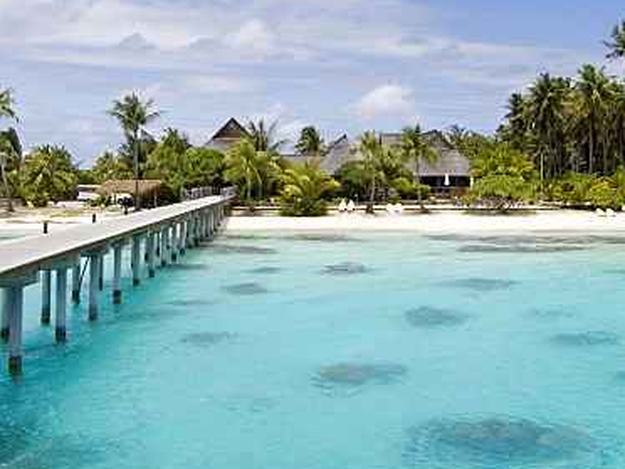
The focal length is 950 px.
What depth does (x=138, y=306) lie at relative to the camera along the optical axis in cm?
2210

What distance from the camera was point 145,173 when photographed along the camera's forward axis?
190 ft

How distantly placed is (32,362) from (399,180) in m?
36.1

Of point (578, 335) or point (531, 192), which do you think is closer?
point (578, 335)

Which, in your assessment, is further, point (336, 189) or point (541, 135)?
point (541, 135)

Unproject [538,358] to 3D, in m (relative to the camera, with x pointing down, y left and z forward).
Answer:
(2.06, -3.80, 16.37)

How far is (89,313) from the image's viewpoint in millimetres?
20044

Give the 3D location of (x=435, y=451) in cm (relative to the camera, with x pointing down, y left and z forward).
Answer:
(250, -144, 1145)

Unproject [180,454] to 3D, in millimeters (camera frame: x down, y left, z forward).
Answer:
(2541, 1545, 11406)

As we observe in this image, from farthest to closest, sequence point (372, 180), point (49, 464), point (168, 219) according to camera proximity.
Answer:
point (372, 180) > point (168, 219) > point (49, 464)

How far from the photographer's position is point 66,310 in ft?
60.9

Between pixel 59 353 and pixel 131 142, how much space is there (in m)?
40.7

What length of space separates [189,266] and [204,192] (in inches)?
745

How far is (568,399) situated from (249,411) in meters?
4.58

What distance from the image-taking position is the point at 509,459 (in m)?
11.2

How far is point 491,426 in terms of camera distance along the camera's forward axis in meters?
12.5

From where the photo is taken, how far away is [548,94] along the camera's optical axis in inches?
2486

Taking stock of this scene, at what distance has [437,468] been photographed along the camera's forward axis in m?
10.9

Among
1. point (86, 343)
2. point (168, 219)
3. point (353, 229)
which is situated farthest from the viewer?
point (353, 229)

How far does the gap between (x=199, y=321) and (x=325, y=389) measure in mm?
6160

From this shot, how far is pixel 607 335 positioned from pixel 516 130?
55.9m

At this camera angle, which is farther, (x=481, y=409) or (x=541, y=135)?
(x=541, y=135)

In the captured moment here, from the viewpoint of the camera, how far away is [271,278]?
26389 millimetres
